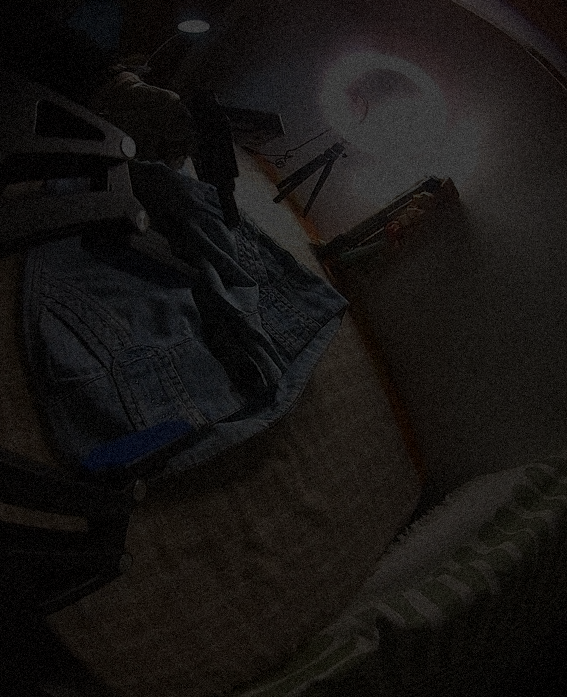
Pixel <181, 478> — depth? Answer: 187 millimetres
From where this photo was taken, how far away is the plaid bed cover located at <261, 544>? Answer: 193 millimetres
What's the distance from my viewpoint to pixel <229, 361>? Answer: 256 millimetres
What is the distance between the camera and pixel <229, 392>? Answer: 240 millimetres
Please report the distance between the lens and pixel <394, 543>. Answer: 269 millimetres
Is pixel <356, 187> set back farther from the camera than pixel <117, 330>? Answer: yep
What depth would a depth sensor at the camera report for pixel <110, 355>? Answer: 191 millimetres
